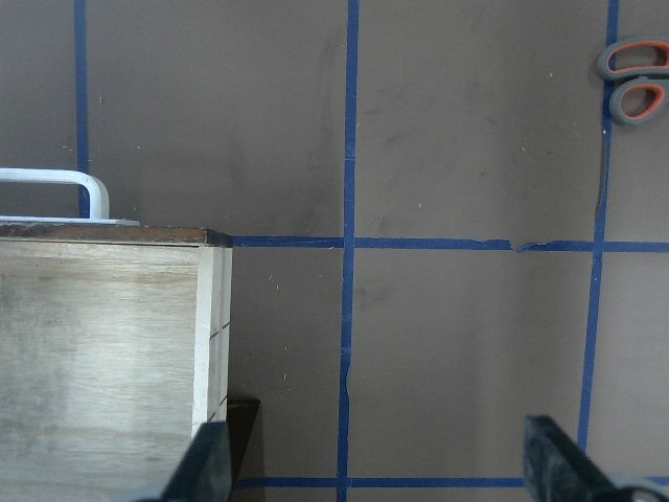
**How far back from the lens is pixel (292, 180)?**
0.447 m.

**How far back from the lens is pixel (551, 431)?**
0.131 m.

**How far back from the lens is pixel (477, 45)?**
0.437 m.

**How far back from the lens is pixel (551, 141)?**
0.448 m.

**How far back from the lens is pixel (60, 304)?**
0.339 m.

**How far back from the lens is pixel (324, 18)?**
0.431 m.

